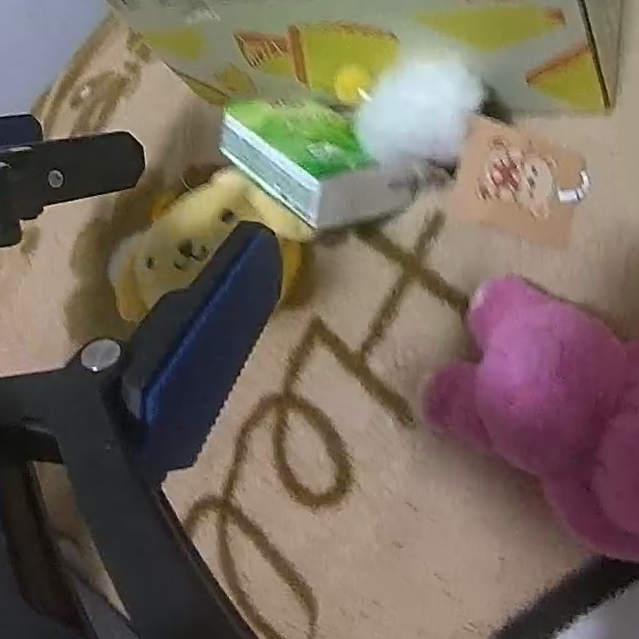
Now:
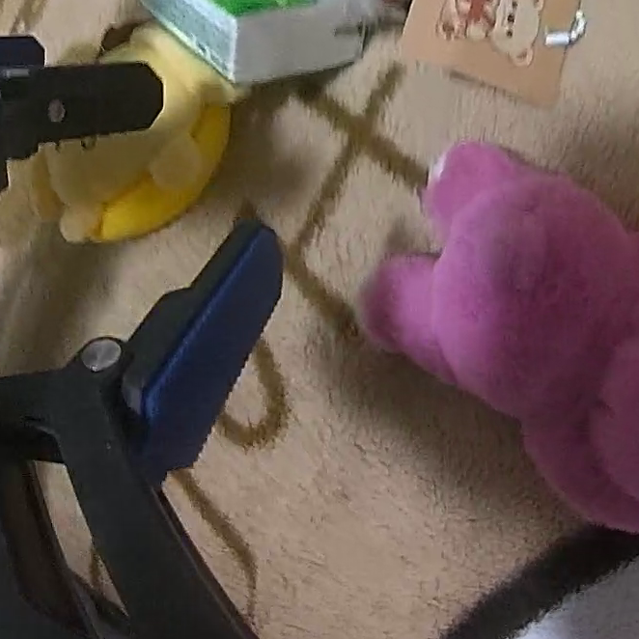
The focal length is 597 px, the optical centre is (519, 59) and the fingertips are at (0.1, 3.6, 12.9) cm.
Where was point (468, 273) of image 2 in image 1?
[500, 371]
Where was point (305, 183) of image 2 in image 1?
[366, 305]
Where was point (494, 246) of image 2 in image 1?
[520, 350]
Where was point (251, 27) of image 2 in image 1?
[329, 186]
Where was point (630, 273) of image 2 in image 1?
[621, 370]
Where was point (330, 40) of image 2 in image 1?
[386, 191]
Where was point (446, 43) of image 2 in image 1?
[483, 204]
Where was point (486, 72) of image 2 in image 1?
[514, 225]
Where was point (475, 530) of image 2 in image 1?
[503, 567]
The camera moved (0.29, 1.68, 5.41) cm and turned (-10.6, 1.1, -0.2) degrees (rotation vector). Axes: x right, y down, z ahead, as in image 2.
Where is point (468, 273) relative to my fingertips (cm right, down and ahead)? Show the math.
In image 1: (500, 371)
Lens distortion: too large to triangulate
Depth by eye: about 12.3 cm
Right of the camera: about -1.1 cm
Down from the camera: about 4.6 cm
From the fingertips = (right, down, depth) - fingertips = (-1.1, 4.6, 12.3) - (0.1, 3.6, 12.9) = (-1.2, 1.0, -0.6) cm
Is that point where the fingertips would close? yes
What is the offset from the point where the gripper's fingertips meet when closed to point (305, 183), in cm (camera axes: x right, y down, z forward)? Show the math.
In image 1: (366, 305)
Lens distortion: significant, but it mostly cancels in the depth
Without the rotation = (366, 305) rotated by (10.6, -1.1, 0.2) degrees = (362, 184)
Shift in x = 362 - 305 = 57 px
Pixels from centre = 362 - 519 = -157 px
Depth = (focal length * move right - pixels from centre * move ahead) / shift = (597 * 0.29 - (-157) * 5.41) / 57 = (173.13 - (-849.37)) / 57 = 1022.5 / 57 = 17.9 cm
Right of the camera: about -6.8 cm
Down from the camera: about 4.0 cm
From the fingertips = (right, down, depth) - fingertips = (-6.8, 4.0, 17.9) - (0.1, 3.6, 12.9) = (-6.9, 0.4, 5.0) cm
Is that point where the fingertips would close? no
